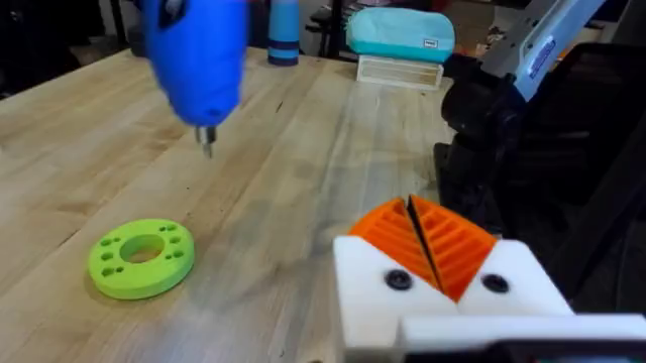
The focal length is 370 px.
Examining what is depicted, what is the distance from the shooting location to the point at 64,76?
2.277 ft

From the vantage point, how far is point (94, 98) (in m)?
0.629

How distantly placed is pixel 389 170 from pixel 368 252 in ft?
1.344

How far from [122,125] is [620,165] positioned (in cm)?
59.6

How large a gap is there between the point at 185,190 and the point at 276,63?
0.513 meters

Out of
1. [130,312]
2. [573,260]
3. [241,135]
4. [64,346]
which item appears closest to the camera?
[573,260]

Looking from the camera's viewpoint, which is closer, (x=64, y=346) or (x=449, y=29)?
(x=64, y=346)

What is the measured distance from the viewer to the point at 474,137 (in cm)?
42.3

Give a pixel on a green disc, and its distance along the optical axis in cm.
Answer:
(142, 258), 34.8 cm

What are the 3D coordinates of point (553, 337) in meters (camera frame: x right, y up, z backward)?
(0.058, -0.038, -0.091)

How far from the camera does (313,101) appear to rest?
713 millimetres

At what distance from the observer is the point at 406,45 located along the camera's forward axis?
0.797 m

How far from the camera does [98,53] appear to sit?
211.1 cm

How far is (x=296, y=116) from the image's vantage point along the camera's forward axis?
0.649 m

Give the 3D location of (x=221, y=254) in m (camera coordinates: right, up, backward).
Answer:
(-0.099, -0.070, -0.367)

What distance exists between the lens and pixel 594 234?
0.765ft

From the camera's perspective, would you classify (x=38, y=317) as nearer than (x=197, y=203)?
Yes

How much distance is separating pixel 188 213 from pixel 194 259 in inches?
2.90
